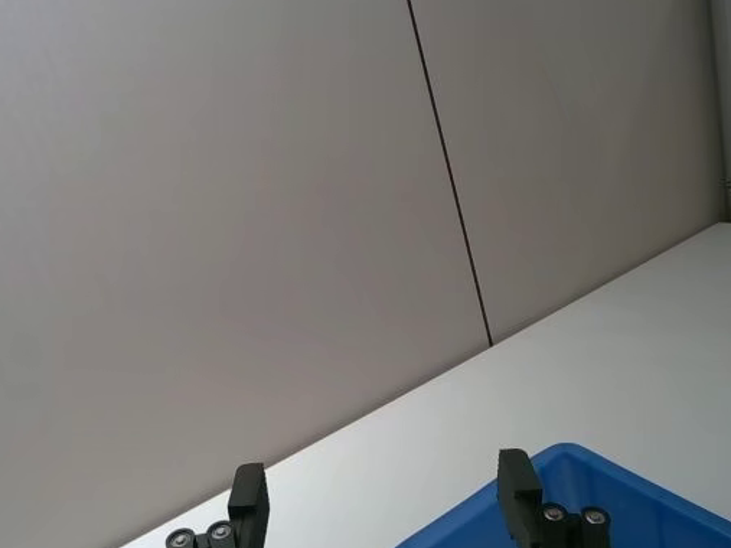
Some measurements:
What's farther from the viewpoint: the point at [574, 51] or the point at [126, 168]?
It's the point at [574, 51].
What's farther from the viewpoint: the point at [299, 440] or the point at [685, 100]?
It's the point at [685, 100].
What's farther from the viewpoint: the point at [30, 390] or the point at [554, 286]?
It's the point at [554, 286].
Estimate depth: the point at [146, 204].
That's 46.8 cm.
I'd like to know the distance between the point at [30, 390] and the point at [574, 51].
Close to 64.2 cm.
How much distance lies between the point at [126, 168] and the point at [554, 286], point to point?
Approximately 49.8 cm.
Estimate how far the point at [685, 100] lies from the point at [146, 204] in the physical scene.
About 66.9 cm apart.
